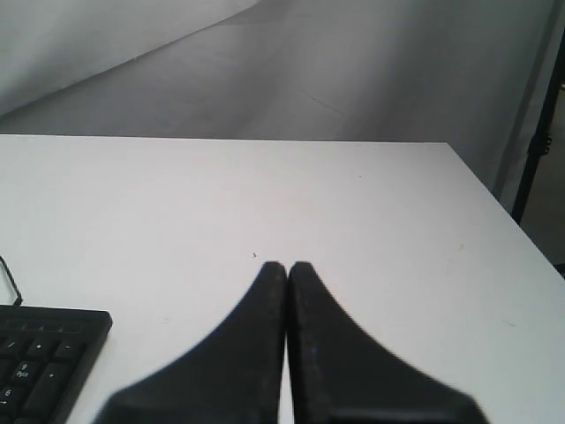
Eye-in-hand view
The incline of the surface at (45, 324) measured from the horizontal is 4°.
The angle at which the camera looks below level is 32°.
